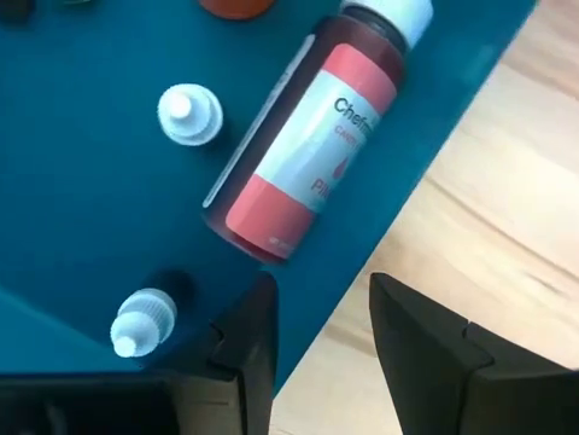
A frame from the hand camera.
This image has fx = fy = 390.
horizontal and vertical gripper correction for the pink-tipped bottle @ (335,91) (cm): 0.4 to the right and 5.1 up
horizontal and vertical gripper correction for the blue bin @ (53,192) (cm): 10.0 to the left and 1.3 up
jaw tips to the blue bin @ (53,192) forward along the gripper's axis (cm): 4.8
